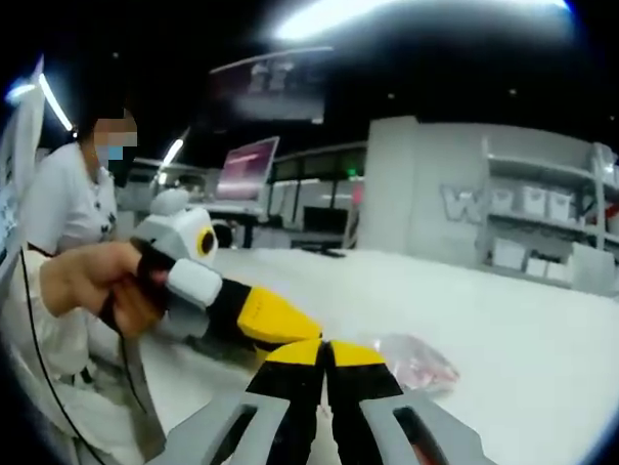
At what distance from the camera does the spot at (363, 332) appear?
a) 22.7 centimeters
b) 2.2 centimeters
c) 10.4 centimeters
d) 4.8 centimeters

a

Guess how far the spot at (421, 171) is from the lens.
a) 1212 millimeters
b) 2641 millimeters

b

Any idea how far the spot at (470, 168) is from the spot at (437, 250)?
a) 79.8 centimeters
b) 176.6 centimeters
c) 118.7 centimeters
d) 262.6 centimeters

c

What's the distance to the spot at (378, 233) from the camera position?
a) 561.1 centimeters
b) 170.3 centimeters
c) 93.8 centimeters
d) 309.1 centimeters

d

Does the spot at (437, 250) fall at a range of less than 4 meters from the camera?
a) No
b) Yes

b

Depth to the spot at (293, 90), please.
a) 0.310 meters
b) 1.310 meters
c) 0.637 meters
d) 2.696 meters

c

